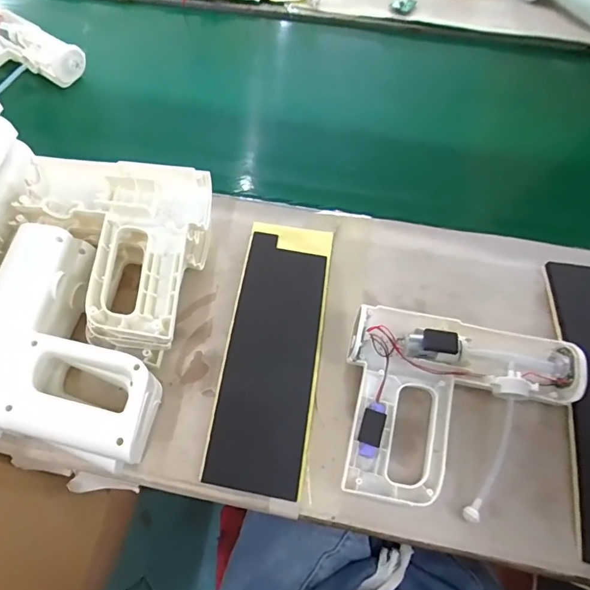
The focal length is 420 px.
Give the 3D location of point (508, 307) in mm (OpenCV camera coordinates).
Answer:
(239, 15, 507)

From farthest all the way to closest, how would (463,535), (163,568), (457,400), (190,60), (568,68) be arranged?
(163,568), (568,68), (190,60), (457,400), (463,535)

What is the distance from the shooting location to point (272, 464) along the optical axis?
408 mm

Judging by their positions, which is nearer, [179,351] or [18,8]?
[179,351]

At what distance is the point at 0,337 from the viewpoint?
1.160 ft

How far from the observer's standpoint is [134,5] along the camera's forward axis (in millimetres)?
730

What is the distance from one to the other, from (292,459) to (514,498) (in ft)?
0.68

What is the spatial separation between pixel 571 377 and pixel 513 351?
0.167ft

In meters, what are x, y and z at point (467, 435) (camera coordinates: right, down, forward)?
(0.167, 0.140, 0.438)

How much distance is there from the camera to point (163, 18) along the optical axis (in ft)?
2.37

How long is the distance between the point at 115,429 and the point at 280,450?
0.523 feet

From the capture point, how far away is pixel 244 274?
47.2 cm

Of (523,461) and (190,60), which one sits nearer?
(523,461)

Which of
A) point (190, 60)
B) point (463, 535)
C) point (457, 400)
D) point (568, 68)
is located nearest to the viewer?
point (463, 535)

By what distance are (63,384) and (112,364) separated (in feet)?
0.31

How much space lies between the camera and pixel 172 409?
0.42 m

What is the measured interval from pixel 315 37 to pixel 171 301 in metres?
0.62

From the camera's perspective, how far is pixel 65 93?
632 millimetres

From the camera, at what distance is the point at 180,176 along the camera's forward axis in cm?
43.5

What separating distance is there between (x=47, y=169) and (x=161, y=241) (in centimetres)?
15.9

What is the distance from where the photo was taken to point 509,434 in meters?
0.43

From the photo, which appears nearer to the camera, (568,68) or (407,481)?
(407,481)

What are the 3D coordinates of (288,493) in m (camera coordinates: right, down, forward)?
(-0.008, 0.185, 0.394)
